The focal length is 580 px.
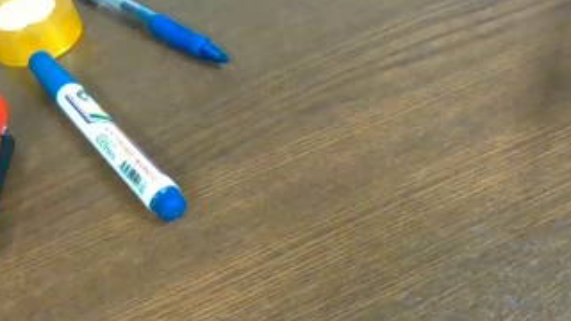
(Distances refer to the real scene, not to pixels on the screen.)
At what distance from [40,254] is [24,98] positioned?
10.7 centimetres

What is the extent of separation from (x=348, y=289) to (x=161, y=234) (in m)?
0.085

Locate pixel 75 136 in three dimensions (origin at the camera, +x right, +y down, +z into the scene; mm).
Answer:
(-106, -12, 293)

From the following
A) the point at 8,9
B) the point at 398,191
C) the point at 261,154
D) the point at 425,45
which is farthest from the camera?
the point at 8,9

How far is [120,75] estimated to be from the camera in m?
0.321

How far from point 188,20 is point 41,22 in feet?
0.266

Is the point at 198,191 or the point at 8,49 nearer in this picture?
the point at 198,191

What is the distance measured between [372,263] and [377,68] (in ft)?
0.379

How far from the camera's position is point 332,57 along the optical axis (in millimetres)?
314

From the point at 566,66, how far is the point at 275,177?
156 millimetres

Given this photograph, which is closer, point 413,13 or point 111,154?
point 111,154

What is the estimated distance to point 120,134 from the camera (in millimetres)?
270

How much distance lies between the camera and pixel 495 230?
23.7cm

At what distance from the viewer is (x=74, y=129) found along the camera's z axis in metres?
0.297

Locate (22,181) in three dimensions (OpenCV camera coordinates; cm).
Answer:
(-12.8, 1.0, 27.7)

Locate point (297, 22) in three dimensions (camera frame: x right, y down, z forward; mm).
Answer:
(6, -77, 337)

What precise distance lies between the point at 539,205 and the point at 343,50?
131 millimetres

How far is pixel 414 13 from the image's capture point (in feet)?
1.088

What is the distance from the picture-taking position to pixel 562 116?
27.3cm

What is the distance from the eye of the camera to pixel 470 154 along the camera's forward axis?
0.264 meters

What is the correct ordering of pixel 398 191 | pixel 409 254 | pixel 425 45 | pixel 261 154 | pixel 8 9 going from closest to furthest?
pixel 409 254 → pixel 398 191 → pixel 261 154 → pixel 425 45 → pixel 8 9

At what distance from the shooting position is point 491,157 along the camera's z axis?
26.1cm

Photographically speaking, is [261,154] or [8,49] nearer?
[261,154]
